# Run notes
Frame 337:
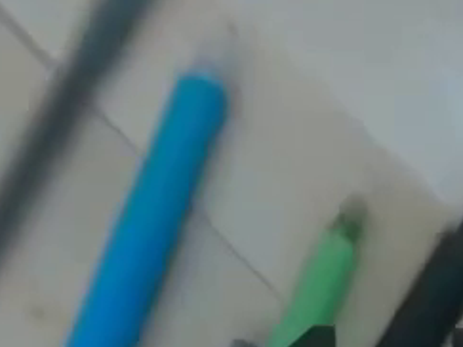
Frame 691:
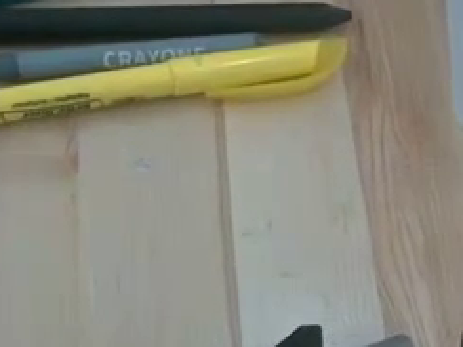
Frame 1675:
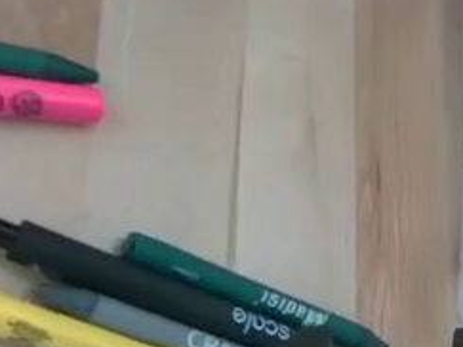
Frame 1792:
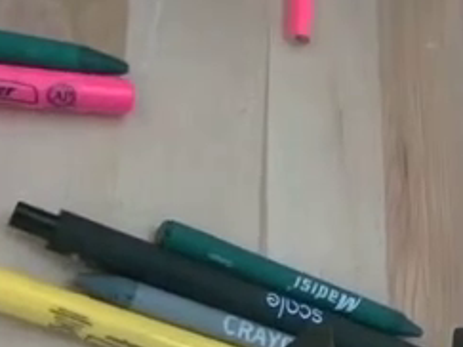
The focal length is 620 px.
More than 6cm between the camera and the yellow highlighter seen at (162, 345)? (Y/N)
Y.
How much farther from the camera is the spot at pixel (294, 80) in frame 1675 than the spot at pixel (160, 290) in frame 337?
4.8cm.
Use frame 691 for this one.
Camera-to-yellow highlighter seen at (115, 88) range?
19.8cm.
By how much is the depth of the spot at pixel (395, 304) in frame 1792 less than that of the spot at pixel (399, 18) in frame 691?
4.8cm.
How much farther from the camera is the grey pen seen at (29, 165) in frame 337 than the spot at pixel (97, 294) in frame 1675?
2.4cm.
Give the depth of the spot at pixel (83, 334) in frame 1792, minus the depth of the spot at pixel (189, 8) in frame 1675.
-5.2cm.
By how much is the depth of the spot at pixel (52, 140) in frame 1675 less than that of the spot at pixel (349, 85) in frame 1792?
4.4cm.
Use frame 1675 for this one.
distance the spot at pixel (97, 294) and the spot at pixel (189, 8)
9.2cm.
